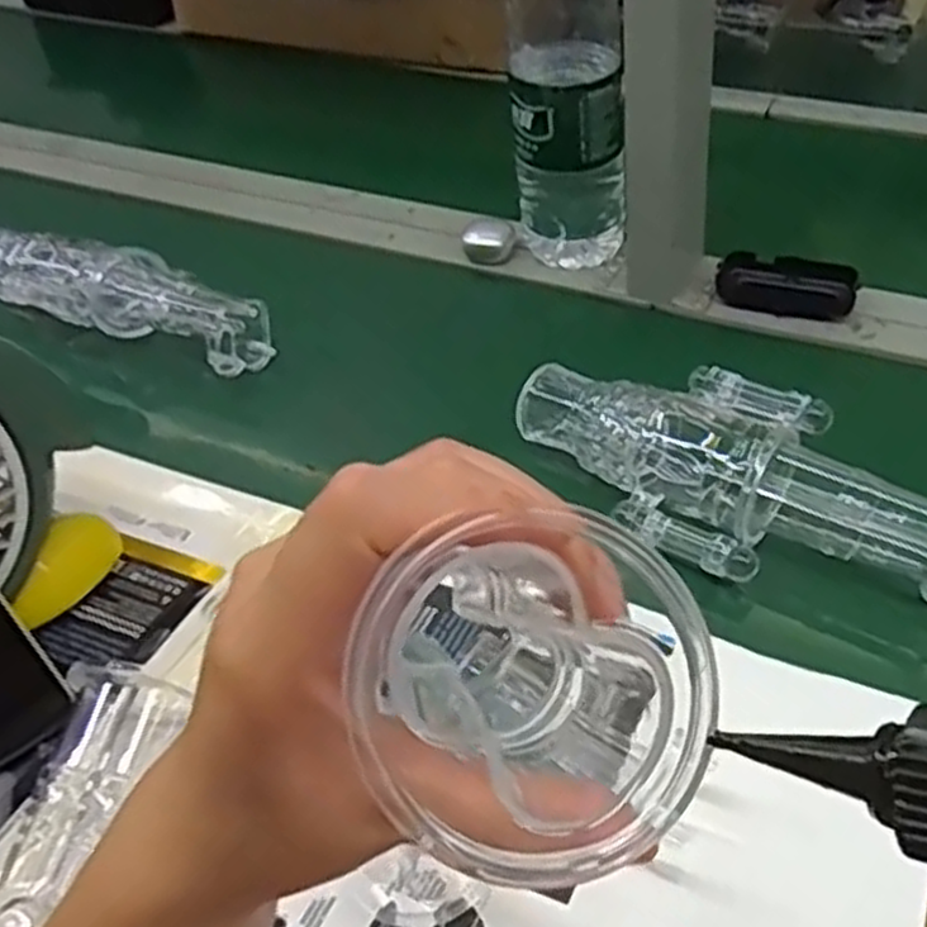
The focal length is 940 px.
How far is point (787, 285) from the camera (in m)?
0.759
